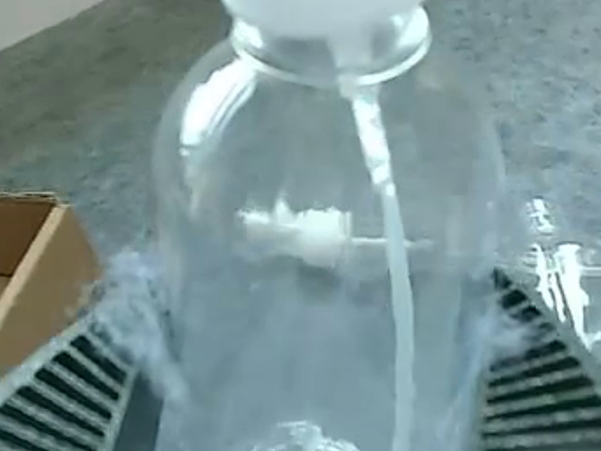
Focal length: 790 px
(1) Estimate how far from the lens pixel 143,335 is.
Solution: Roughly 0.111 meters from the viewpoint.
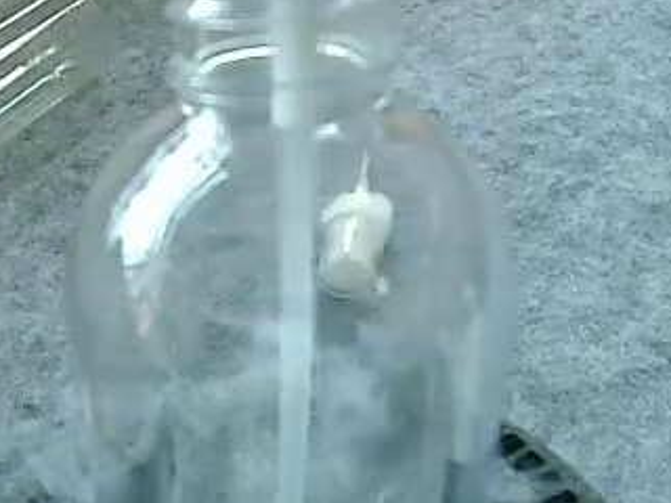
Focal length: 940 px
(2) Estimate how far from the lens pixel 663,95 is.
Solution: Roughly 0.324 meters from the viewpoint.
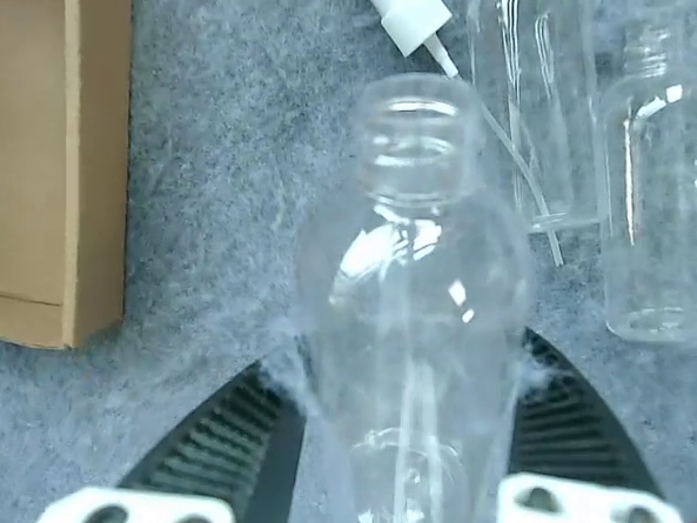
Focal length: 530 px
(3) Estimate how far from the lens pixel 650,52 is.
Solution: Roughly 0.208 meters from the viewpoint.
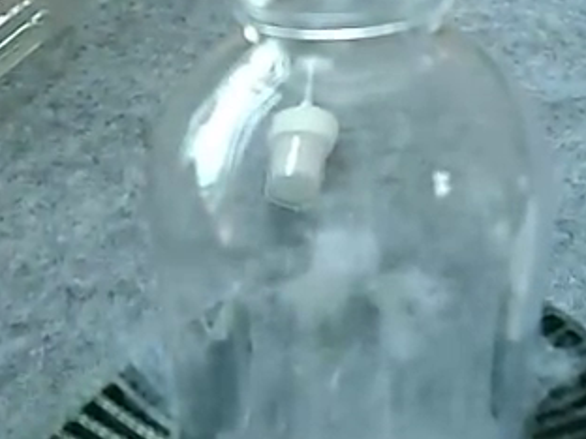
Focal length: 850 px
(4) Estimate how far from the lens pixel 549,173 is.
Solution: Roughly 0.254 meters from the viewpoint.
